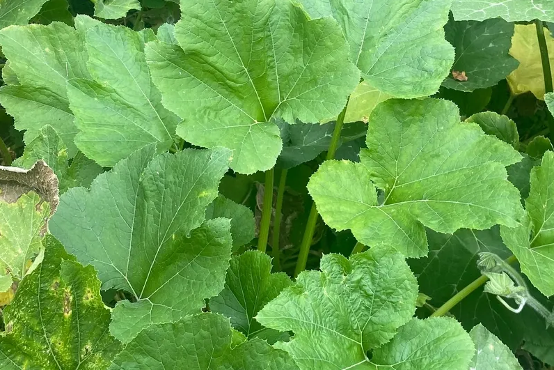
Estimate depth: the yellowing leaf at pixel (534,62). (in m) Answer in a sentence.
The z-distance from the camera to the yellowing leaf at pixel (534,62) is 1.316 meters.
